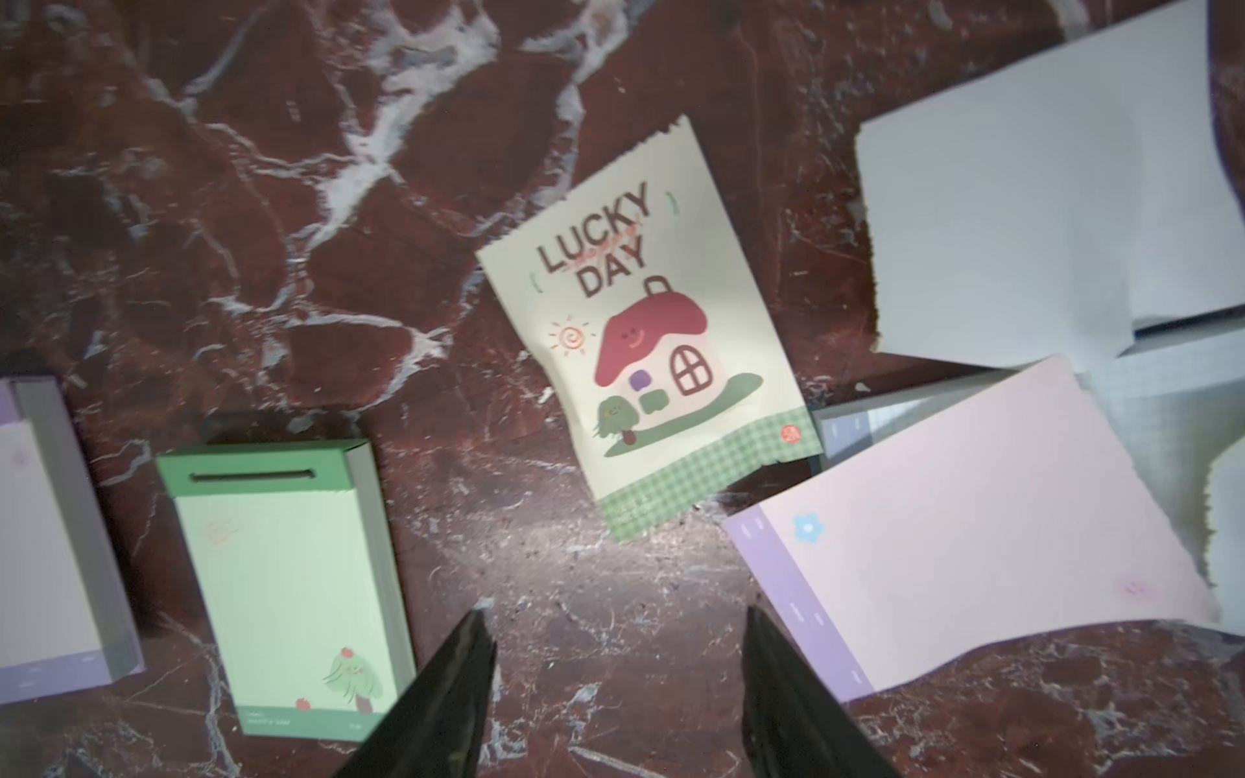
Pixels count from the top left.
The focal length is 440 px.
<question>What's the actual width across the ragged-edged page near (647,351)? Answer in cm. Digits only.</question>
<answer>8.9</answer>
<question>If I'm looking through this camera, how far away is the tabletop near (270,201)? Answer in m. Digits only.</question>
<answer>0.182</answer>
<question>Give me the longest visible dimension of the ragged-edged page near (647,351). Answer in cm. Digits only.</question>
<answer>12.5</answer>
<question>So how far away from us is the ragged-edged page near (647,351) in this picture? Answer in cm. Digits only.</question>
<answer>17.6</answer>
